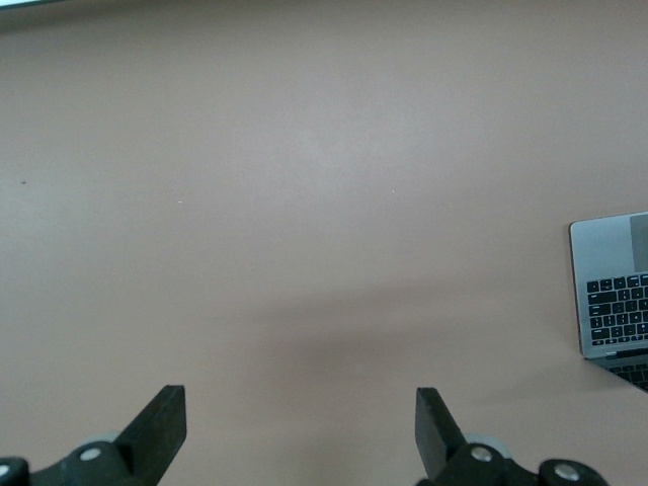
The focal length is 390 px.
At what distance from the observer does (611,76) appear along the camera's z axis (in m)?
0.555

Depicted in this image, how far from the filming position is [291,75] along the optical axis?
1.907 feet

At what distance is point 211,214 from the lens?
1.997ft

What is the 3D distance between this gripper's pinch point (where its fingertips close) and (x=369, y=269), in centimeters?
44.5

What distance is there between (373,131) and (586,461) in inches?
24.06

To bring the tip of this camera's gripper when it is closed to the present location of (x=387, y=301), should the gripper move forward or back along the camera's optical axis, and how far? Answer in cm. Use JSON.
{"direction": "forward", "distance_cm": 44.1}

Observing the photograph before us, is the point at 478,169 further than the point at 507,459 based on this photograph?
Yes

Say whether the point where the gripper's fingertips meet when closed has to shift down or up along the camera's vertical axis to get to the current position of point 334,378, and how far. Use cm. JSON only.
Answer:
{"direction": "down", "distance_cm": 14.5}

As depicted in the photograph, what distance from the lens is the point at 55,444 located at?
66.2 centimetres

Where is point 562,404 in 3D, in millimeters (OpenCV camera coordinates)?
(365, 244, 604)

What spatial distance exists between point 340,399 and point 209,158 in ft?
1.412

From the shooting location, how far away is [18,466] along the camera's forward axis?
0.097 metres

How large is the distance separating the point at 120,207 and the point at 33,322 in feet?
0.817

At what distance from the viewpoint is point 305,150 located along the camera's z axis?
1.938 feet

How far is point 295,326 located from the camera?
24.32 inches

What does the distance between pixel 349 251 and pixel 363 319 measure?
10.8 cm

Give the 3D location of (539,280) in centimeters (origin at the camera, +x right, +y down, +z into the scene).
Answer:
(32.0, 5.1, 58.8)

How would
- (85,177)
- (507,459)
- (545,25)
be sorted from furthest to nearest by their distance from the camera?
(85,177)
(545,25)
(507,459)

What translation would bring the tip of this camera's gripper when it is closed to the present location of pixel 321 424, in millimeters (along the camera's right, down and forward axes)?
(1, 223, 466)

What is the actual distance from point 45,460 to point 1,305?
274 mm

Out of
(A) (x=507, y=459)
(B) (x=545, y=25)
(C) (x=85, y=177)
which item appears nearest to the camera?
(A) (x=507, y=459)

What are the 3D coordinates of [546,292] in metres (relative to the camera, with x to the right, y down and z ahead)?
(0.331, 0.067, 0.589)

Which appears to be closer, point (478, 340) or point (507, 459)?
point (507, 459)

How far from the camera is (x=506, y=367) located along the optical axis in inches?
23.77

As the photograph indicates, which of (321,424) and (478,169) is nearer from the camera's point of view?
(478,169)

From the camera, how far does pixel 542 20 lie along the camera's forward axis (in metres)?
0.554

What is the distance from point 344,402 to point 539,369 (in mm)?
306
